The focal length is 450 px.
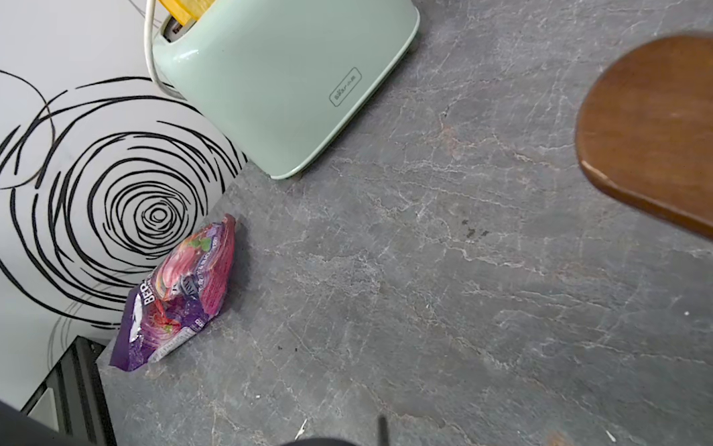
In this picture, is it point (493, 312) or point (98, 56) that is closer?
point (493, 312)

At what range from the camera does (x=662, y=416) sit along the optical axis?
205 millimetres

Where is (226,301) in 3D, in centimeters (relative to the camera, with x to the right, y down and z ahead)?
(-13.0, 7.6, 45.9)

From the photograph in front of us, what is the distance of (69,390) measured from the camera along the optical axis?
0.549 m

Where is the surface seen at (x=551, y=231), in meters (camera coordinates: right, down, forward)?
(0.129, 0.006, 0.291)

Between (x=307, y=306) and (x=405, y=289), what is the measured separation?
0.097m

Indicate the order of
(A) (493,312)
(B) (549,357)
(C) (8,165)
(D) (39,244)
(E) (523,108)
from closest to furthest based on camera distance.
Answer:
(B) (549,357), (A) (493,312), (E) (523,108), (C) (8,165), (D) (39,244)

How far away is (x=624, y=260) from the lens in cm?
25.4

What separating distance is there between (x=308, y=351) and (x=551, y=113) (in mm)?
256

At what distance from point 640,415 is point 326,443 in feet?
0.655

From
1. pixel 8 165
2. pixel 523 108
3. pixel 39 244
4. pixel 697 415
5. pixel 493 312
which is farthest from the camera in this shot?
pixel 39 244

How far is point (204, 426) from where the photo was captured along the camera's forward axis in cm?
38.7

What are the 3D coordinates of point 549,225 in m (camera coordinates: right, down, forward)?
(0.129, 0.002, 0.294)

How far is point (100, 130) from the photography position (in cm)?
55.3

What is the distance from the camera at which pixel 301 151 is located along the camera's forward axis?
0.462 metres

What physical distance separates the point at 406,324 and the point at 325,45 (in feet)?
0.826

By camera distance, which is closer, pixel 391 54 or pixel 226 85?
pixel 226 85

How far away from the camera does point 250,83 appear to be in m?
0.415

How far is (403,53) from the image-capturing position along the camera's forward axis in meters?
0.473

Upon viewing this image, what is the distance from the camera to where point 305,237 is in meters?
0.440

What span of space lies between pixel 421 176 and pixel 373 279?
9.4 cm

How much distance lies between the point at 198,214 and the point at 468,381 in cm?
48.5

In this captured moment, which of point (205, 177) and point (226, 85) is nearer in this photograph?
point (226, 85)
